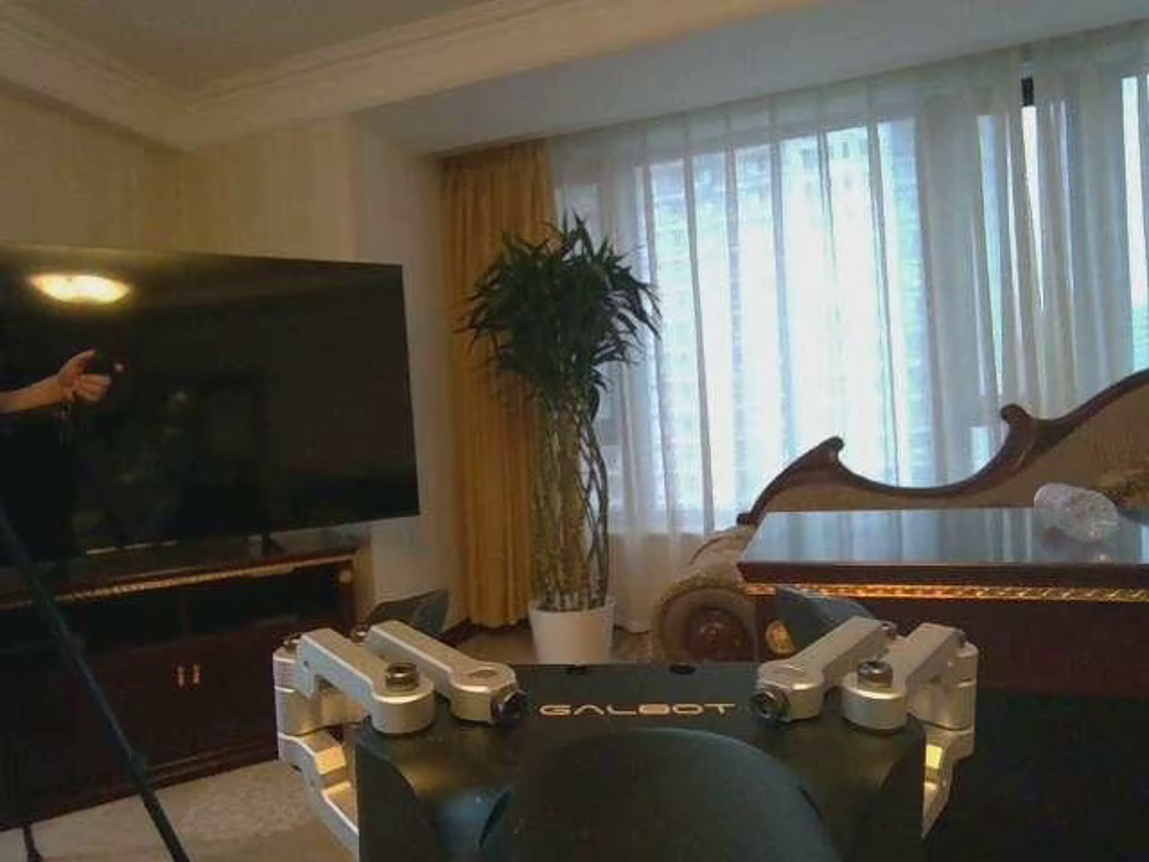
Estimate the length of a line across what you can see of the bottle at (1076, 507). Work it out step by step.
Real span ≈ 6.0 cm
Opposite edges: (1068, 533), (1083, 489)
Span in pixels = √((1083 − 1068)² + (533 − 489)²) = 46 px
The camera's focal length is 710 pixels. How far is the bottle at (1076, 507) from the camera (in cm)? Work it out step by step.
Distance = focal length × real span / span in pixels = 710 × 6.0 / 46 = 92.6 cm
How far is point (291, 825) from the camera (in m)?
1.790
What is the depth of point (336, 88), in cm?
267.1
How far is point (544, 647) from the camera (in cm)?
251.8
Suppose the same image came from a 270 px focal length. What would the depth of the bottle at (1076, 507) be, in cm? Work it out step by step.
Distance = focal length × real span / span in pixels = 270 × 6.0 / 46 = 35.2 cm
